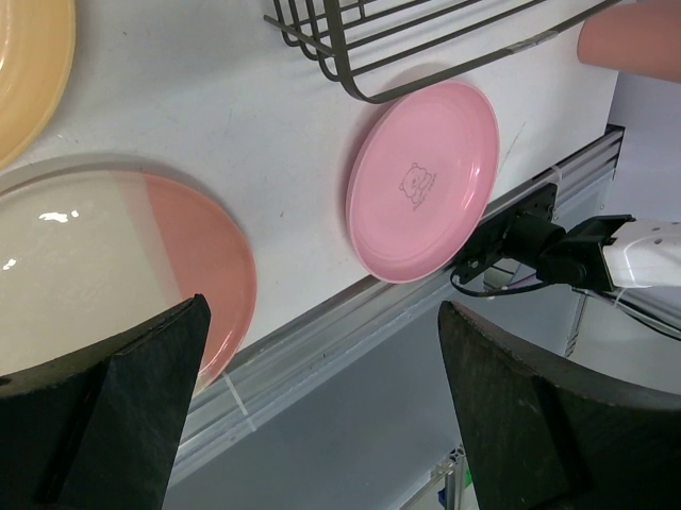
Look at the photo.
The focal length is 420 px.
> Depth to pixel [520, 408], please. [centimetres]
8.3 centimetres
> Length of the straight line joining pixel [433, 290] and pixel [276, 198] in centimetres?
26.7 centimetres
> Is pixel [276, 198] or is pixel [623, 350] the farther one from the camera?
pixel [623, 350]
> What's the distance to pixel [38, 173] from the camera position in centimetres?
23.4 centimetres
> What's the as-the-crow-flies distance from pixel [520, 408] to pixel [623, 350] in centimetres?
103.0 centimetres
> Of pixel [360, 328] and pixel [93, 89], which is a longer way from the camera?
pixel [360, 328]
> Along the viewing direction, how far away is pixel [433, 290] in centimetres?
52.1 centimetres
